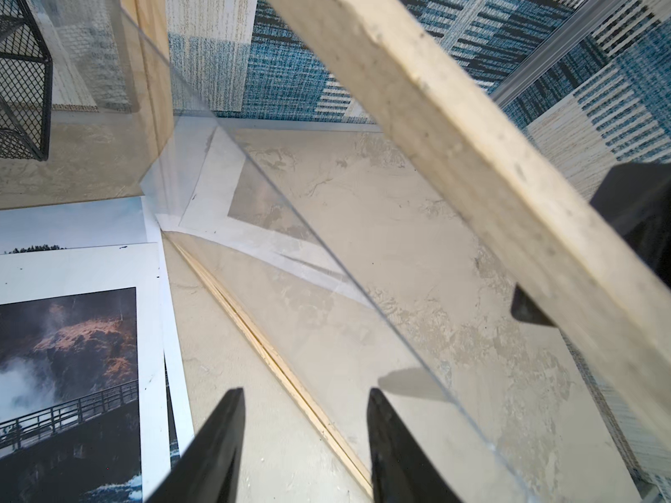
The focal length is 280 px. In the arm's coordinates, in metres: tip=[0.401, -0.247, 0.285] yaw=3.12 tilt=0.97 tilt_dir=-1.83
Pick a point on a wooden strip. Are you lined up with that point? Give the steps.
Wooden strip: at (631, 327)
Spot straight below the gripper: (225, 399)
Gap right in the picture ≈ 0.082 m
Gap up in the picture ≈ 0.019 m
Picture right, in the arm's axes = (cos(yaw), sin(yaw)) = (cos(3.12), sin(3.12)) = (-1.000, 0.022)
Picture up, in the arm's axes = (-sin(yaw), cos(yaw)) = (-0.022, -1.000)
Move = gap right · picture right + gap up · picture up = 0.082 · (-1.000, 0.022) + 0.019 · (-0.022, -1.000) = (-0.082, -0.017) m
New position = tip + move = (0.401, -0.247) + (-0.082, -0.017) = (0.319, -0.264) m
Distance to move = √((-0.082)² + (-0.017)²) = 0.084 m
Lined up (within 0.02 m)? 0.084 ≥ 0.02, so no
